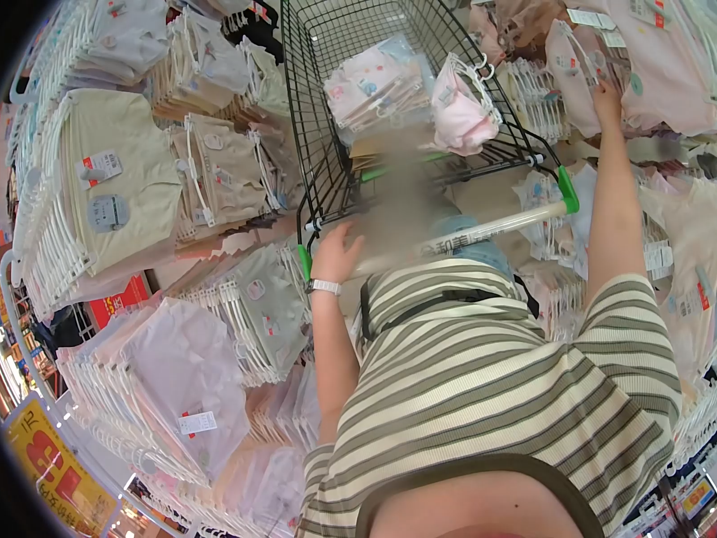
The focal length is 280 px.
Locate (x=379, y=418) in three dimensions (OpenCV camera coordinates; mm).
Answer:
(15, 134, 221)

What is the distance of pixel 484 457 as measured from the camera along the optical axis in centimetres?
14.1

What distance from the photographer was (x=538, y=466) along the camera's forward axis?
11.4 centimetres

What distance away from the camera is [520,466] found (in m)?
0.120

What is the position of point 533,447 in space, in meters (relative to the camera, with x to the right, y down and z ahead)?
(0.109, 0.120, 0.125)

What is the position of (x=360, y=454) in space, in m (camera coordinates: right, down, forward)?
(-0.004, 0.163, 0.203)

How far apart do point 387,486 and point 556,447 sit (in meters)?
0.124

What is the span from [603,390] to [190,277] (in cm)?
87.4

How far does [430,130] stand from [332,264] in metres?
0.461

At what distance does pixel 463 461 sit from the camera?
5.76 inches

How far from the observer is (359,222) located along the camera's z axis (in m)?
1.241

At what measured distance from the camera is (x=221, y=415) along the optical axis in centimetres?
43.5

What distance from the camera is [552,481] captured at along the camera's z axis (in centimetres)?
10.0

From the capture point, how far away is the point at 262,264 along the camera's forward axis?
696 millimetres

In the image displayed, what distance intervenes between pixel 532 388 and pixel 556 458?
0.201 feet

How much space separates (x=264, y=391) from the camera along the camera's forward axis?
0.810 m

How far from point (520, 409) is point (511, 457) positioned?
0.038m

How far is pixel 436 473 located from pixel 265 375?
0.573 meters
